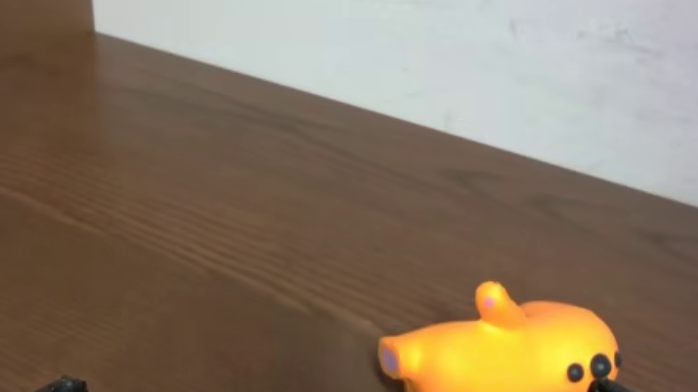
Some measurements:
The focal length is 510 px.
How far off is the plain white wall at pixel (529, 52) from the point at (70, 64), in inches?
roughly 20.6 inches

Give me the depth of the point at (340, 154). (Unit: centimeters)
roughly 53.2 centimeters

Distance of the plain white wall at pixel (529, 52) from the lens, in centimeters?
roughly 55.7 centimeters

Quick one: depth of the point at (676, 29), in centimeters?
roughly 50.8 centimeters

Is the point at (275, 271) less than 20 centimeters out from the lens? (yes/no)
no

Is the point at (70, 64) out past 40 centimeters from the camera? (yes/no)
yes

